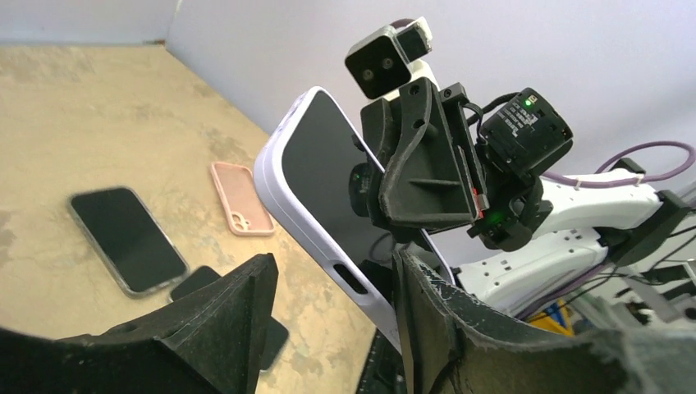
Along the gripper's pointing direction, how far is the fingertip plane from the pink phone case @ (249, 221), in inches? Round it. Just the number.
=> 11
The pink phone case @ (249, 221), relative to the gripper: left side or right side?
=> left
